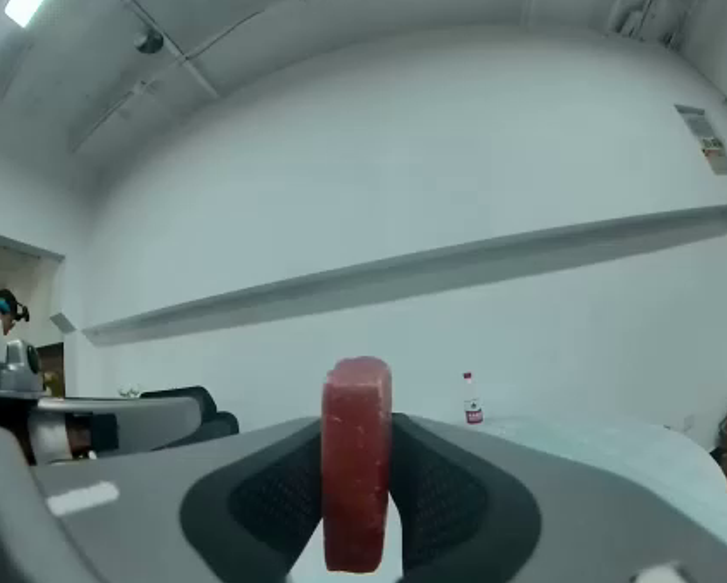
**Say the depth of the spot at pixel (x=533, y=238). Measure in centimetres. Just the number.**
106.7

**is the camera less than 40 cm away from the small bottle at (x=471, y=405)**
no

**In this picture, how far from the camera is the spot at pixel (x=217, y=117)? Measure in centimetres. Just the number.**
159.4

**Not the pixel distance, the real one: how far is the spot at pixel (x=325, y=88) from the small bottle at (x=471, y=405)? Measure in centimetres. Just the number.**
188.5

**What distance separates the spot at pixel (x=416, y=386) from the camera? Measure in centimetres. Just the number.**
113.1

**How far does the camera sit from the spot at pixel (x=507, y=121)? Measure in centimetres. Just the number.**
108.5

**Please tell me the depth of the spot at pixel (x=155, y=269) as seen from the camera. Measure in centimetres. Just the number.**
147.8

**Is it more than 70 cm from the camera to the spot at pixel (x=325, y=88)?**
yes

